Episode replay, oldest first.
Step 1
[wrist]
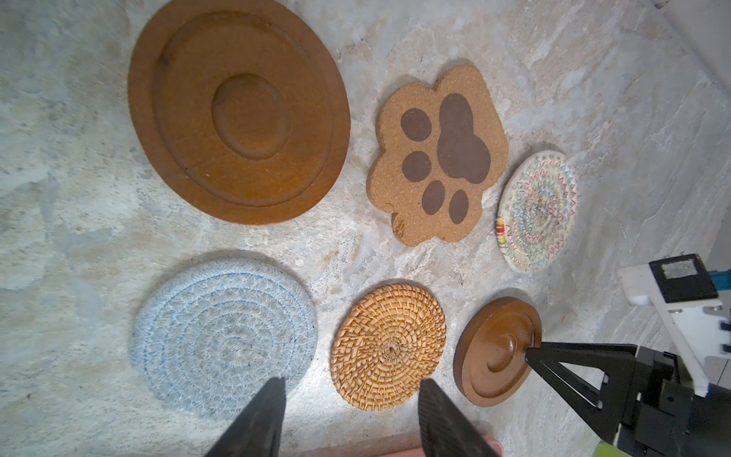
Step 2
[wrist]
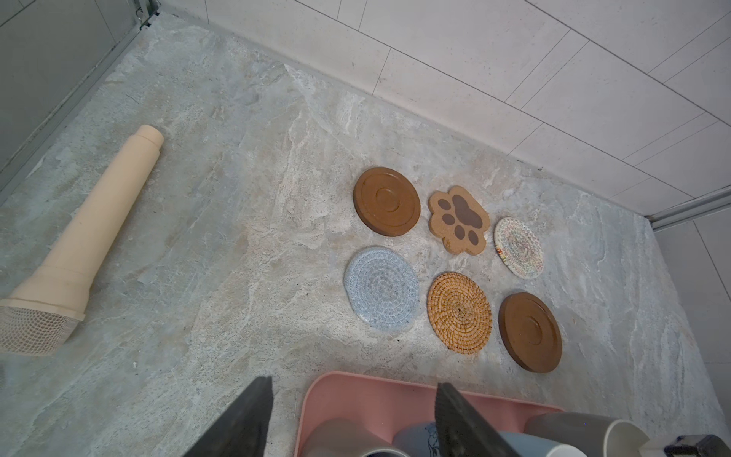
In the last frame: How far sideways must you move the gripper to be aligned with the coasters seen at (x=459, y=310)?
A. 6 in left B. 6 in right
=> B
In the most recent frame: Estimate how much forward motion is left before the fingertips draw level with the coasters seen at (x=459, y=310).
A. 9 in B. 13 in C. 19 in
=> A
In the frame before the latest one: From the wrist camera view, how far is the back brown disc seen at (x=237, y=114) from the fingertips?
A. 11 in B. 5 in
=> B
